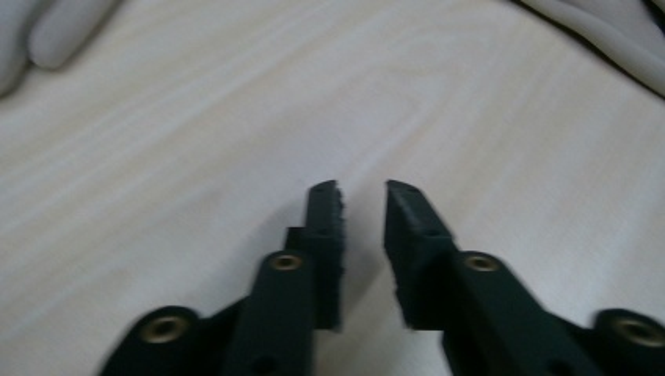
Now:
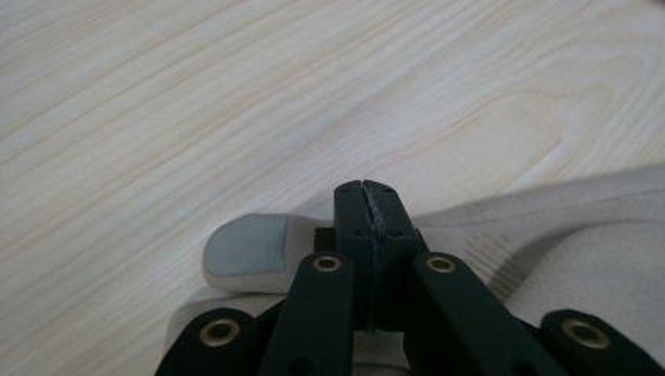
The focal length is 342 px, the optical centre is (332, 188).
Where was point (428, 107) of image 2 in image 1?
[300, 87]
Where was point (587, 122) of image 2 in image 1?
[439, 92]
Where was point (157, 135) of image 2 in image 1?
[21, 128]
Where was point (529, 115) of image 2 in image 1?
[390, 88]
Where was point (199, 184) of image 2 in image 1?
[68, 171]
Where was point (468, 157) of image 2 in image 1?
[336, 127]
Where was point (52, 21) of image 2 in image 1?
out of view
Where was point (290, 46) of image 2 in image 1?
[168, 40]
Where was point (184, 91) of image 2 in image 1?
[54, 85]
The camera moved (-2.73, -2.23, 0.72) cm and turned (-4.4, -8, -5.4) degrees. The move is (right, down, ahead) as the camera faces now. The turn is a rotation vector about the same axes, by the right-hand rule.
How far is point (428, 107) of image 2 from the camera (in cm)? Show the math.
In image 1: (300, 87)
Lens distortion: small
With the camera's turn undone = (300, 87) rotated by (4.4, 8, 5.4) degrees = (359, 58)
Parallax in x = 359 - 428 = -69 px
Pixels from centre = 359 - 332 = 27 px
Depth = (focal length * move right - pixels from centre * move ahead) / parallax = (342 * (-2.73) - 27 * 0.72) / (-69) = (-933.66 - 19.44) / (-69) = -953.1 / (-69) = 13.8 cm
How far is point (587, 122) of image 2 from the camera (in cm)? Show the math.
In image 1: (439, 92)
Lens distortion: small
With the camera's turn undone = (439, 92) rotated by (4.4, 8, 5.4) degrees = (508, 70)
Parallax in x = 508 - 587 = -79 px
Pixels from centre = 508 - 332 = 176 px
Depth = (focal length * move right - pixels from centre * move ahead) / parallax = (342 * (-2.73) - 176 * 0.72) / (-79) = (-933.66 - 126.72) / (-79) = -1060.38 / (-79) = 13.4 cm
